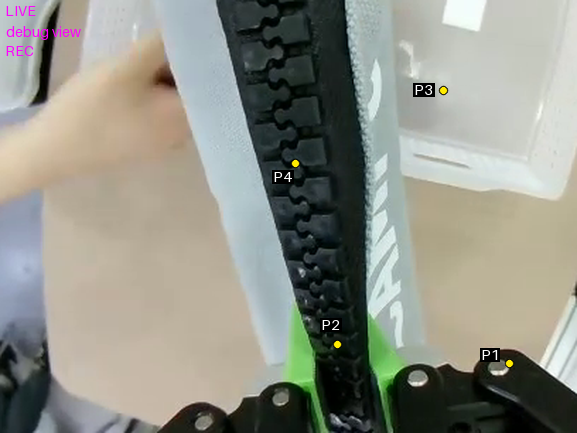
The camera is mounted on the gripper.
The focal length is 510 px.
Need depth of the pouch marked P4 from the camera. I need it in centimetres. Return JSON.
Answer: {"value_cm": 9.6}
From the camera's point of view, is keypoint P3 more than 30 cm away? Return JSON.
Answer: {"value": true}
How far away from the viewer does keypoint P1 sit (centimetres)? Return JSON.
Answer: {"value_cm": 10.6}
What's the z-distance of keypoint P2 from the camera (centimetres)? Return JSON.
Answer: {"value_cm": 11.5}
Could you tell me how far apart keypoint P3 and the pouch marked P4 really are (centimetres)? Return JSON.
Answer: {"value_cm": 38.7}
